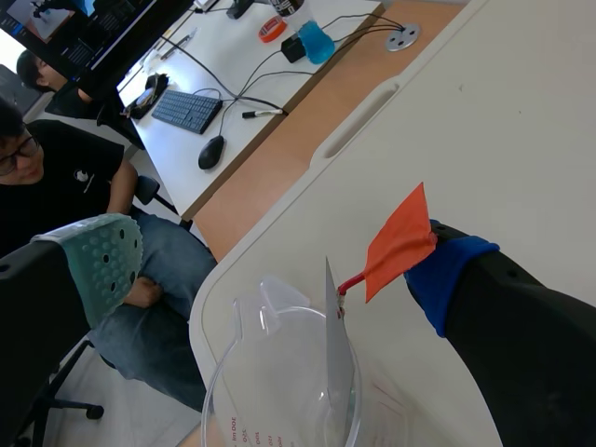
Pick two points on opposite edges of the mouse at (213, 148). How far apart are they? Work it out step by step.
Real span ~ 9.9 cm
Edges: (203, 169), (220, 135)
Span in pixels = sqrt((220 - 203)**2 + (169 - 135)**2) = 38 px
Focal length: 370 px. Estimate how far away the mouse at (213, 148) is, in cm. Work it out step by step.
Distance = focal length * real span / span in pixels = 370 * 9.9 / 38 = 96.4 cm
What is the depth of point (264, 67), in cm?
100.0
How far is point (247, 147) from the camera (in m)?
0.862
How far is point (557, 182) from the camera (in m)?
0.243
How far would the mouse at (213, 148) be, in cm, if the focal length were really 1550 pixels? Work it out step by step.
Distance = focal length * real span / span in pixels = 1550 * 9.9 / 38 = 403.8 cm
